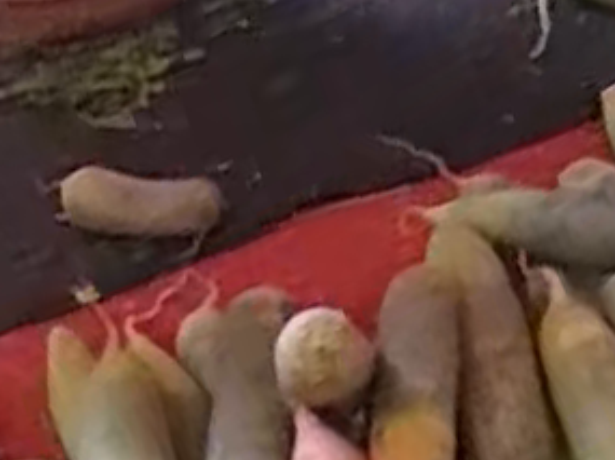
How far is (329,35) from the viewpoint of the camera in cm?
124.3

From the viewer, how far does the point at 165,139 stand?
121.9cm

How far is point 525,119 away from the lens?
4.151ft

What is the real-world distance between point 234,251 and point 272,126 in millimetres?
223

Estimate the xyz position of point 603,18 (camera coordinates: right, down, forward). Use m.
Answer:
(0.256, -0.183, 1.272)

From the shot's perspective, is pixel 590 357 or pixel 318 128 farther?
pixel 318 128

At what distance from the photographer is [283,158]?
4.089 feet

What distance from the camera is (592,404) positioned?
29.59 inches

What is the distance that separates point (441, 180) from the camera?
110.4cm

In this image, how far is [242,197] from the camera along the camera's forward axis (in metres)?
1.232

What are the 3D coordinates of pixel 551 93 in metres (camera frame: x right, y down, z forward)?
(0.211, -0.117, 1.268)

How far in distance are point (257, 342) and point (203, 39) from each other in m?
0.457

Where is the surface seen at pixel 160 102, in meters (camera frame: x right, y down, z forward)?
(-0.122, -0.105, 1.214)

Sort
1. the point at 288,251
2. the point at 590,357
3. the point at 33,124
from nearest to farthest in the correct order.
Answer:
the point at 590,357 < the point at 288,251 < the point at 33,124

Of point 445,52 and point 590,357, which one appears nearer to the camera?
point 590,357

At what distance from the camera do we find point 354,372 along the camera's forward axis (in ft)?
2.322

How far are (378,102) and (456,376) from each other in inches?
20.43

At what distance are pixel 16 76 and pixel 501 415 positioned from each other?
0.615 metres

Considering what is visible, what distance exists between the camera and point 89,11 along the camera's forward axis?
1219 millimetres

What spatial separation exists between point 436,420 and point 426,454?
0.019 m

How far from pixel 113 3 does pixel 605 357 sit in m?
0.601

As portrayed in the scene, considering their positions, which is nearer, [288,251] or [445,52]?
[288,251]

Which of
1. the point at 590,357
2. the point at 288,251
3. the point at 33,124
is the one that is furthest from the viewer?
the point at 33,124
